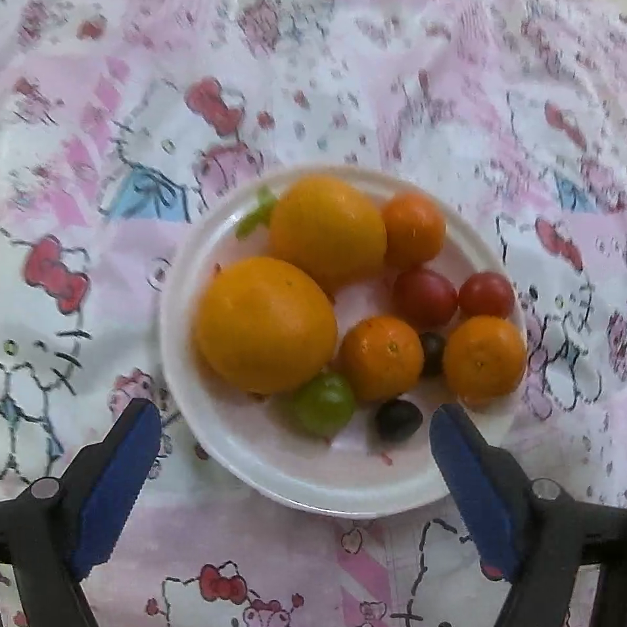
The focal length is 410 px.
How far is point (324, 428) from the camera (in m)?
0.18
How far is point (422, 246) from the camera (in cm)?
21.2
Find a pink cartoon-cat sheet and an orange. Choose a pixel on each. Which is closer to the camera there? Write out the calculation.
Pink cartoon-cat sheet: at (194, 41), depth ≈ 29.7 cm
Orange: at (264, 323), depth ≈ 16.6 cm
Compare the depths: 16.6 < 29.7
Closer to the camera: orange
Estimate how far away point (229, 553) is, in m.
0.17
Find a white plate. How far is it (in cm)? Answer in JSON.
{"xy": [355, 478], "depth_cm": 17.7}
